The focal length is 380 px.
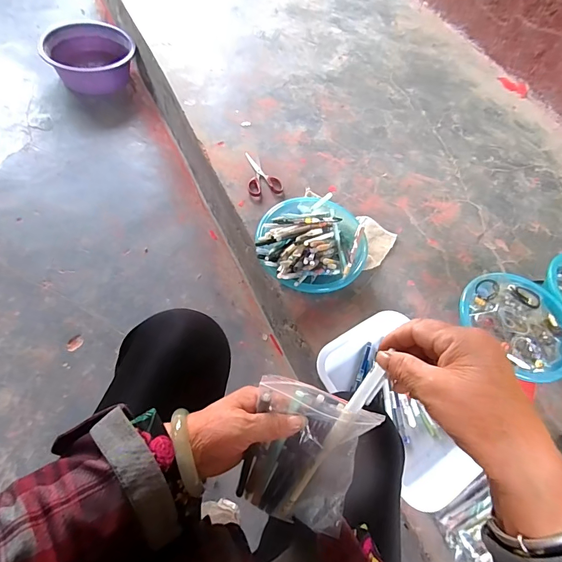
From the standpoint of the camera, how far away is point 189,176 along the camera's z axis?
1.13 m

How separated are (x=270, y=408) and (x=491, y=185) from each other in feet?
3.30

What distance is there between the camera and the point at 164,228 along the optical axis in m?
1.02

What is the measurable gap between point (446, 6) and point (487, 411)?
1.85m

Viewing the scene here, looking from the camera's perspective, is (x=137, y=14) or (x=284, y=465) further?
(x=137, y=14)

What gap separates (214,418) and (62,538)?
13.0 centimetres

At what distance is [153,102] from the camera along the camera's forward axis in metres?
1.26

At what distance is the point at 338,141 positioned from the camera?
1045mm

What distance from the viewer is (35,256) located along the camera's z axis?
0.92 metres

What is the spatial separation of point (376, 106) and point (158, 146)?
685 mm

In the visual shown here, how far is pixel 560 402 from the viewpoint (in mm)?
746

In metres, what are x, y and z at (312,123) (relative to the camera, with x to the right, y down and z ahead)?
(0.090, -0.448, 1.070)

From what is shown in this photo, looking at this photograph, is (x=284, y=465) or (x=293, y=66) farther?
(x=293, y=66)

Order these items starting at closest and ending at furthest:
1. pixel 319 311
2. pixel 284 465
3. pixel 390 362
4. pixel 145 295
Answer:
pixel 390 362 < pixel 284 465 < pixel 319 311 < pixel 145 295

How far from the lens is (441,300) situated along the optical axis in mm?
822

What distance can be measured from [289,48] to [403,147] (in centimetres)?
53.9

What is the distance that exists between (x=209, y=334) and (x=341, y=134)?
0.82 metres

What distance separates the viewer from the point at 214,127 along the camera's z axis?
3.310 feet

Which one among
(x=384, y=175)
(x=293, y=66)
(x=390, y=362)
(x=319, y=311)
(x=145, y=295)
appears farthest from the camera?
(x=293, y=66)

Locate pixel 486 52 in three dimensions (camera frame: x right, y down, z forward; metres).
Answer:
(0.795, -0.886, 1.458)

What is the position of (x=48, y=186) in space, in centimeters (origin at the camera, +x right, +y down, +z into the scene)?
(-63.9, -26.1, 103.5)

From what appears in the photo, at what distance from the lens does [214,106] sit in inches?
41.58

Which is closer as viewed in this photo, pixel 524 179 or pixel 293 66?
pixel 524 179
